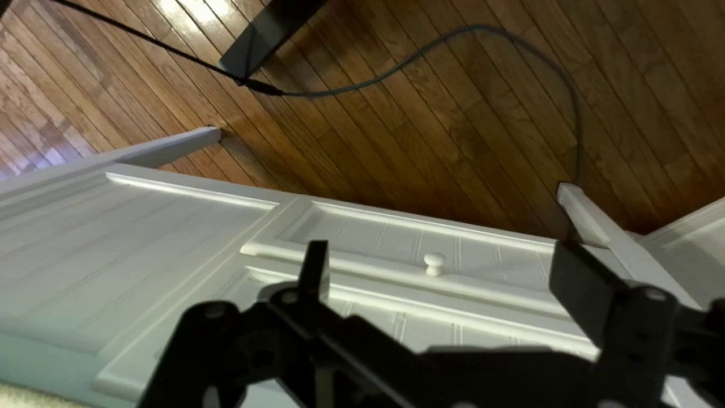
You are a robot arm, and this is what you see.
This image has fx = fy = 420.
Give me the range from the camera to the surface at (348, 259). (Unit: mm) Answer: 469 mm
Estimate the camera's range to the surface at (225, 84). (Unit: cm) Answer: 116.5 cm
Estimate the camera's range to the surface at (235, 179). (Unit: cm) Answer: 128.1 cm
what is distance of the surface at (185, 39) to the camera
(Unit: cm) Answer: 113.9 cm
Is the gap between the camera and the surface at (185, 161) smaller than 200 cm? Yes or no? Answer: yes
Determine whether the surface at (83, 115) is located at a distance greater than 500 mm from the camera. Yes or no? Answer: yes
